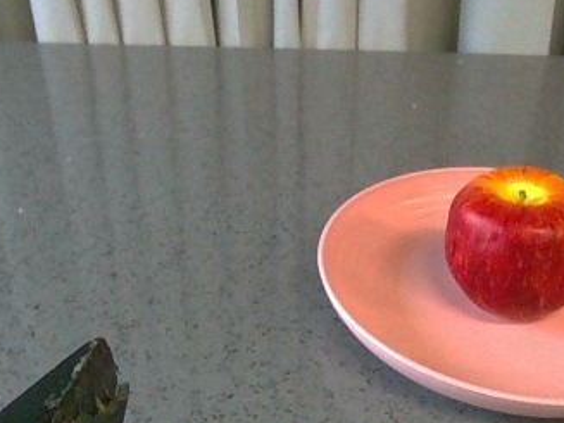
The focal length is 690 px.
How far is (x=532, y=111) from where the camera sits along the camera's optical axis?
22.85 inches

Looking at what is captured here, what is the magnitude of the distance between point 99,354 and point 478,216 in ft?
0.789

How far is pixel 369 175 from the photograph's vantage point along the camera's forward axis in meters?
0.479

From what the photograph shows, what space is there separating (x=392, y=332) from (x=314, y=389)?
1.91 inches

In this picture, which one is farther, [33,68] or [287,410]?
[33,68]

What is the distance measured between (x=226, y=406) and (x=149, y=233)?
0.151 m

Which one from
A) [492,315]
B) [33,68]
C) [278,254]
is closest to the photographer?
[492,315]

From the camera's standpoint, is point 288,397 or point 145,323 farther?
point 145,323

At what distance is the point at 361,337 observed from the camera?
0.971 ft

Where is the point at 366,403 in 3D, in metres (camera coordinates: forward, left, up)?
(0.291, -0.036, -0.081)

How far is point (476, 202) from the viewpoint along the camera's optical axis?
31.2 cm

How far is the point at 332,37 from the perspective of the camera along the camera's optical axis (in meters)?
0.708

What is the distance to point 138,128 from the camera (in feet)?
1.822

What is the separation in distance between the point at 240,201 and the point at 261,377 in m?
0.164

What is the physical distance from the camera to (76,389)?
0.286ft

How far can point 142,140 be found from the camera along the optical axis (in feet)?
1.754

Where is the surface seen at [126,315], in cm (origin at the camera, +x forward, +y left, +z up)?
(34.9, 7.7, -5.1)

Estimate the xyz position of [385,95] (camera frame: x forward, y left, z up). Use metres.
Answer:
(0.612, -0.093, 0.104)

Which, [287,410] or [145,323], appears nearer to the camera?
[287,410]

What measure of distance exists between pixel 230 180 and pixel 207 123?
0.106 meters

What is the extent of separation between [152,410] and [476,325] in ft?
0.506

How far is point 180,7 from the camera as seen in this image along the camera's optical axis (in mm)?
710

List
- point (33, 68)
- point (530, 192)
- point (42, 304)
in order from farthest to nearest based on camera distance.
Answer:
point (33, 68) > point (42, 304) > point (530, 192)
